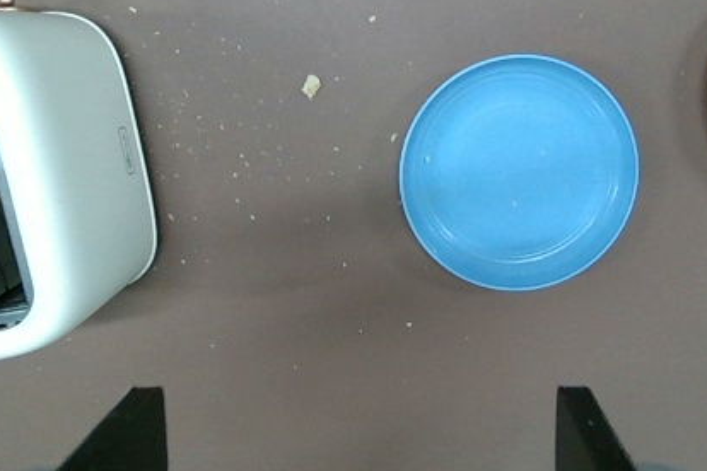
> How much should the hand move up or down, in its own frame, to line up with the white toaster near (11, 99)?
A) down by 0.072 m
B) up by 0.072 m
B
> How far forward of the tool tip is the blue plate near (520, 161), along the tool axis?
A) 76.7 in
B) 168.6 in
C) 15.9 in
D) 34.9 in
C
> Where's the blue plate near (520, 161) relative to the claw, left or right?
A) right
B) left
A
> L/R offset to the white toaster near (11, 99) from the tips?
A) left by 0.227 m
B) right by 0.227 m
A
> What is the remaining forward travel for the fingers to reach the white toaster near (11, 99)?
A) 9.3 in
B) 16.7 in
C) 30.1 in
A
